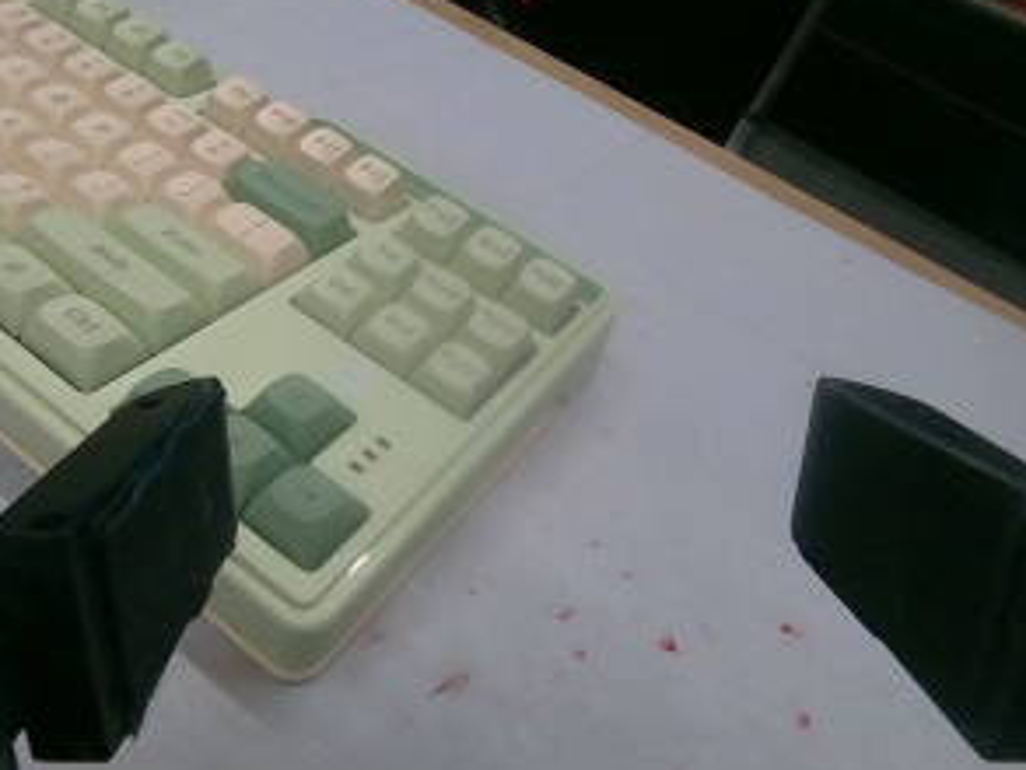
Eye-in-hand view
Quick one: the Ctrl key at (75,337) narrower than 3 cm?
Yep
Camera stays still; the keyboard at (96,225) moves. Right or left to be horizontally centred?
Right
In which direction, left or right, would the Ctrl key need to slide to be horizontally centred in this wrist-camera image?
Right
